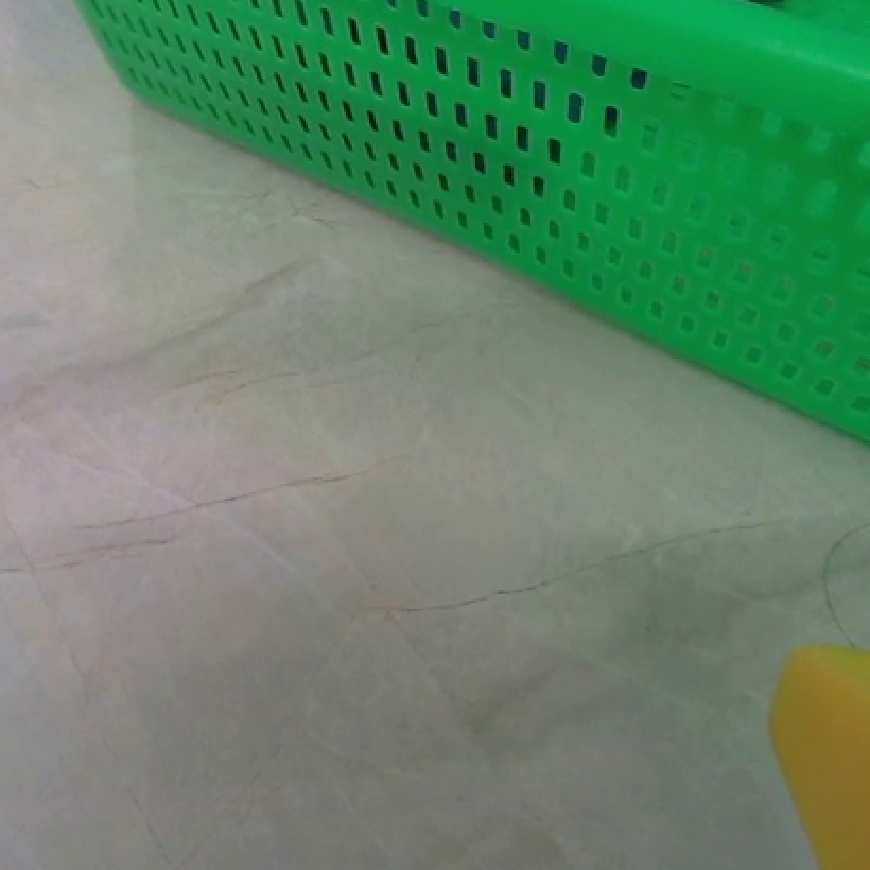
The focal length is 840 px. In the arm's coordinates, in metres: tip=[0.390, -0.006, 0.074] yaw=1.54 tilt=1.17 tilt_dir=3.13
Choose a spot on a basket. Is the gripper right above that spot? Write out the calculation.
Basket: pixel (784, 192)
Spot straight below the gripper: (377, 831)
Offset right in the image: about 0.073 m
Offset up in the image: about 0.078 m
Image right, in the arm's axes = (cos(yaw), sin(yaw)) = (cos(1.54), sin(1.54)) = (0.031, 1.000)
Image up, in the arm's axes = (-sin(yaw), cos(yaw)) = (-1.000, 0.031)
Move = offset right * image right + offset up * image up = 0.073 * (0.031, 1.000) + 0.078 * (-1.000, 0.031) = (-0.076, 0.075) m
Goal = tip + move = (0.390, -0.006) + (-0.076, 0.075) = (0.314, 0.069) m
Distance to move = sqrt((-0.076)^2 + 0.075^2) = 0.107 m
Lined up (within 0.02 m)? 0.107 >= 0.02, so no
